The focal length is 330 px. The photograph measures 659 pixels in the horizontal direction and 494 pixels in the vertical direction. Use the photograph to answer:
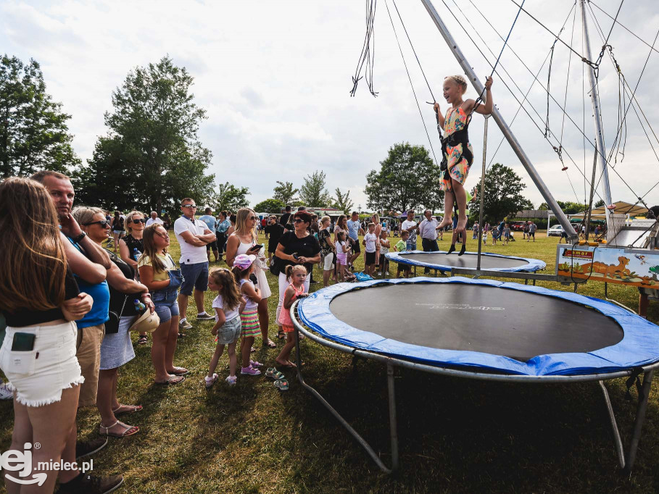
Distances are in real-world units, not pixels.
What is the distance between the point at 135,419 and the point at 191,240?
171 centimetres

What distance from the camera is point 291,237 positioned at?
3.26m

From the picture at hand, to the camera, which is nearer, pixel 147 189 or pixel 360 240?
pixel 360 240

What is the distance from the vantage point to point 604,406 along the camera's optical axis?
86.9 inches

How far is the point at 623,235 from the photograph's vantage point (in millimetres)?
4593

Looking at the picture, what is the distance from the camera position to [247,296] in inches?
101

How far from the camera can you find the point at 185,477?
1.65m

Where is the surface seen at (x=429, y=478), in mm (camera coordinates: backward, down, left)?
(-1589, 1143, -495)

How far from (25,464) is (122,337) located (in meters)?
0.72

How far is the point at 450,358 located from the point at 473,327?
2.57 ft

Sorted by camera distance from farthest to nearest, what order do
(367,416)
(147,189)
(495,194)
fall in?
(495,194) > (147,189) > (367,416)

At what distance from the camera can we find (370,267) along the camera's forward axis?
6.74 meters

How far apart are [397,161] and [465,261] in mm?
34172

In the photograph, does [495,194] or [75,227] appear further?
[495,194]

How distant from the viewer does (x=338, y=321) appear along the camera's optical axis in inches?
82.2

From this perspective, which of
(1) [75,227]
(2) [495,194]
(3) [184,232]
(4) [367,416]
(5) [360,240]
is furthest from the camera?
(2) [495,194]

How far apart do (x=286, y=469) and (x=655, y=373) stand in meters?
3.21

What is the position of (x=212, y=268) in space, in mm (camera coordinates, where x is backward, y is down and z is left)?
(-2648, 172, 933)

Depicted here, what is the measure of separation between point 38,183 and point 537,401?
3060 millimetres

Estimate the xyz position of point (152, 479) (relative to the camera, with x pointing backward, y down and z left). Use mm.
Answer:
(-1633, 1146, 867)

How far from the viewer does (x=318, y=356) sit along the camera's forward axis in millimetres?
3083

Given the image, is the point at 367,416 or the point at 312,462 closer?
the point at 312,462

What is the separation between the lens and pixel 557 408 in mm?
2218
